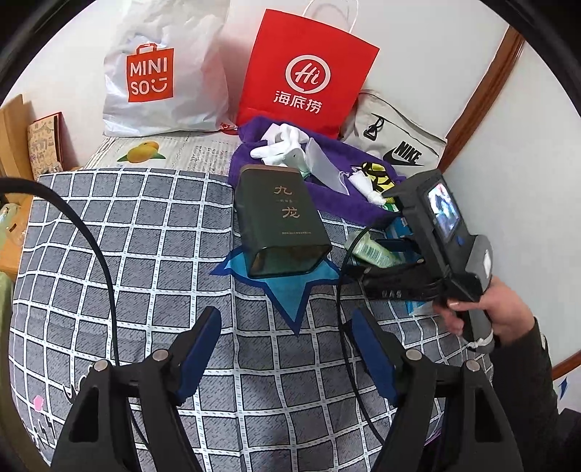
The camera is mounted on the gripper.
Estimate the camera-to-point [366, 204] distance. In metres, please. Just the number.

0.324

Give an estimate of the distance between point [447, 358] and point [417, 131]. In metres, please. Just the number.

0.531

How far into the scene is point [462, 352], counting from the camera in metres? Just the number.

0.250

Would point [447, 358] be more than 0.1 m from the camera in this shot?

yes

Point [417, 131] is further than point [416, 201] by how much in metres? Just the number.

0.292

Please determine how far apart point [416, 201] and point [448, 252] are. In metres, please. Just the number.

0.051

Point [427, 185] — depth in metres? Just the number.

0.166

